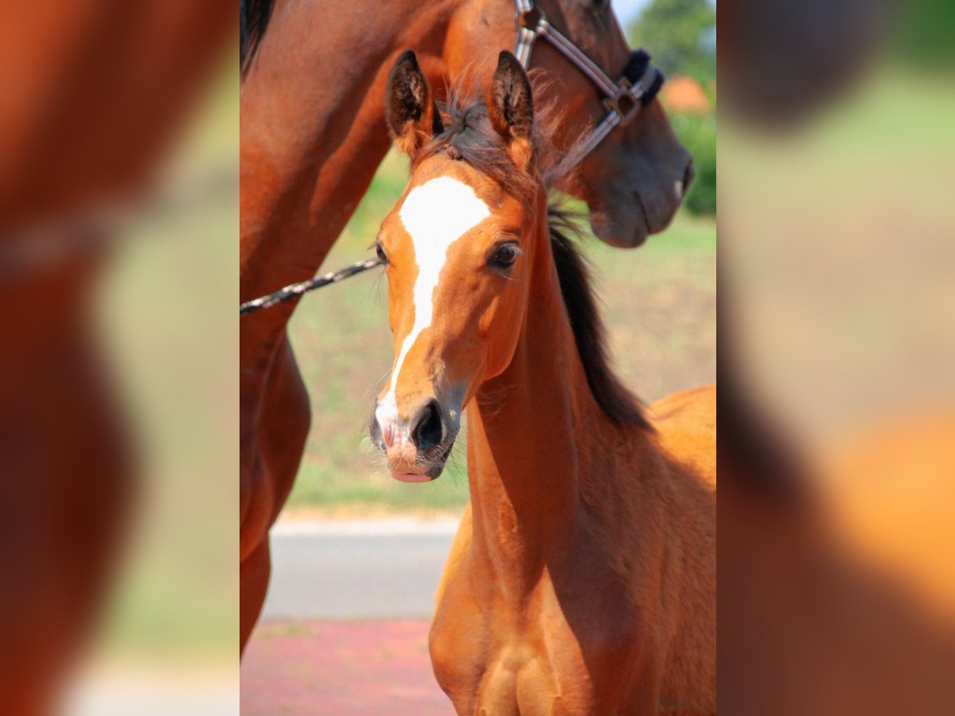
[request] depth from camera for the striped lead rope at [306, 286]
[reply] Roughly 225.3 centimeters
